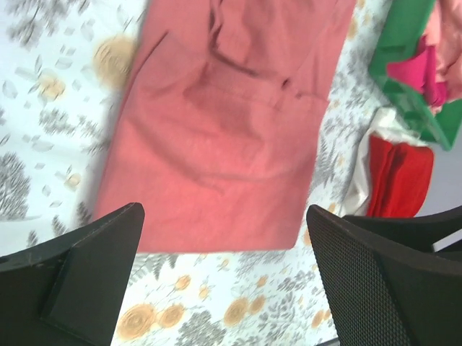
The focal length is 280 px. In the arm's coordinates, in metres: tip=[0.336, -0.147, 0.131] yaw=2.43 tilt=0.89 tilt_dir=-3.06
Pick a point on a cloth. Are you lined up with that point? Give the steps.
Cloth: pixel (225, 102)
Where the gripper would land if it went straight down: (138, 169)
Gap right in the picture ≈ 0.077 m
Gap up in the picture ≈ 0.050 m
Picture right, in the arm's axes = (cos(yaw), sin(yaw)) = (cos(2.43), sin(2.43)) = (-0.757, 0.653)
Picture up, in the arm's axes = (-sin(yaw), cos(yaw)) = (-0.653, -0.757)
Move = gap right × picture right + gap up × picture up = 0.077 × (-0.757, 0.653) + 0.050 × (-0.653, -0.757) = (-0.091, 0.012) m
Goal = tip + move = (0.336, -0.147) + (-0.091, 0.012) = (0.245, -0.135) m
Distance to move = √((-0.091)² + 0.012²) = 0.092 m
Lined up (within 0.02 m)? 0.092 ≥ 0.02, so no
